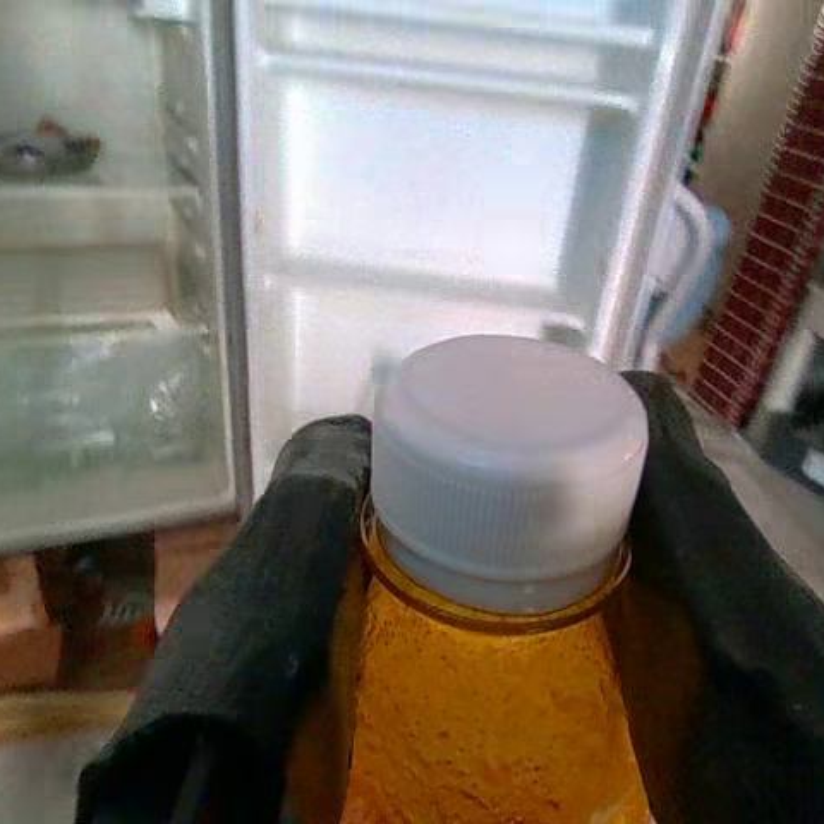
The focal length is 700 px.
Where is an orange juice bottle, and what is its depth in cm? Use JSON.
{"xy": [510, 438], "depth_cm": 6.4}
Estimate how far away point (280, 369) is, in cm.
76.4
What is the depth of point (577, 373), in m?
0.077
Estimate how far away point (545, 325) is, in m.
0.688
